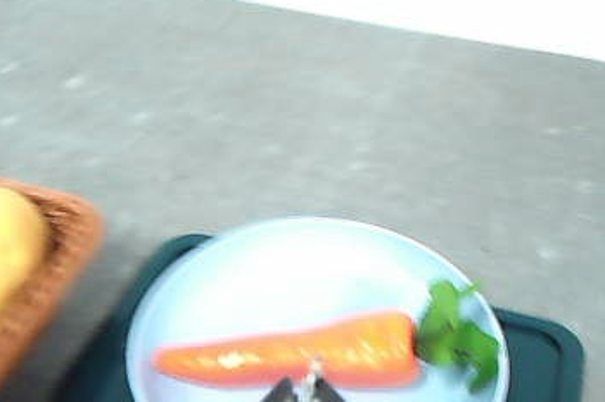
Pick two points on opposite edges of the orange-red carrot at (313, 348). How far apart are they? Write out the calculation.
Physical span ≈ 13.1 cm
Endpoints: (165, 348), (413, 348)
Span in pixels = 413 - 165 = 248 px
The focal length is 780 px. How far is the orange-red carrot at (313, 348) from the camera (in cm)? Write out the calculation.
Depth = focal length × physical span / span in pixels = 780 × 13.1 / 248 = 41.2 cm
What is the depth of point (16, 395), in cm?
42.4
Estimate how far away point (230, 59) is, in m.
0.693
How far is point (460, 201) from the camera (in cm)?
55.4
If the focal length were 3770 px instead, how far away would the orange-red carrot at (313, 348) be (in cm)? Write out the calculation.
Depth = focal length × physical span / span in pixels = 3770 × 13.1 / 248 = 199.1 cm
